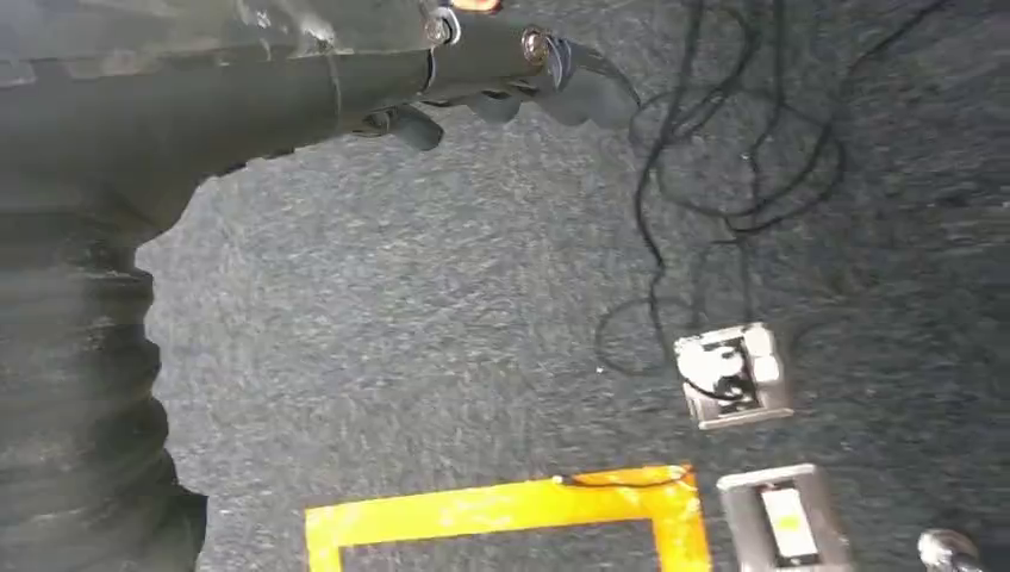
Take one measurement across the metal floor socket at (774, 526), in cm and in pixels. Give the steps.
Actual span ≈ 11.0 cm
Opposite edges: (733, 537), (833, 512)
Span in pixels = √((833 − 733)² + (537 − 512)²) = 103 px
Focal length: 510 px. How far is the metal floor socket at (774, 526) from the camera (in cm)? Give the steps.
Depth = focal length × actual span / span in pixels = 510 × 11.0 / 103 = 54.5 cm
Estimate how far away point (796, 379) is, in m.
0.59
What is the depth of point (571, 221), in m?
0.73
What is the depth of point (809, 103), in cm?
64.0
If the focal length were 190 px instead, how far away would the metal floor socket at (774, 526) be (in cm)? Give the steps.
Depth = focal length × actual span / span in pixels = 190 × 11.0 / 103 = 20.3 cm
